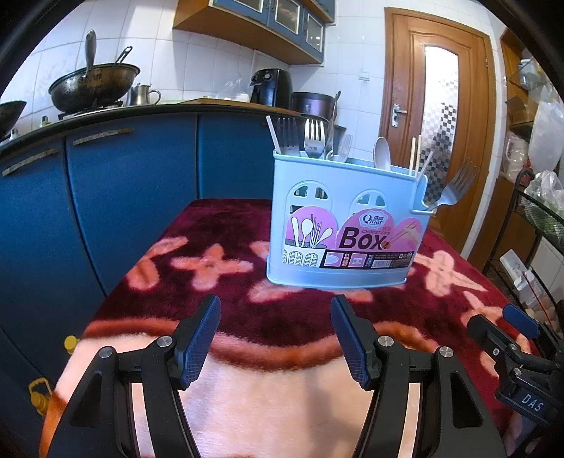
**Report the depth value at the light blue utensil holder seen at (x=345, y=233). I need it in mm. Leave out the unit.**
207

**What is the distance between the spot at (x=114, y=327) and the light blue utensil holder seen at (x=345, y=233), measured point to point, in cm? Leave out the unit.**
23.9

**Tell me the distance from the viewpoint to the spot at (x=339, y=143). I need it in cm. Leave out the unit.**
146.0

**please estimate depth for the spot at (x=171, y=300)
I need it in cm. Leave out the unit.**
19.3

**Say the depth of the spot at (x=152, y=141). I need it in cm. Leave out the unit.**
44.2

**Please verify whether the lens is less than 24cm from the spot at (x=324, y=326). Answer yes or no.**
Yes.

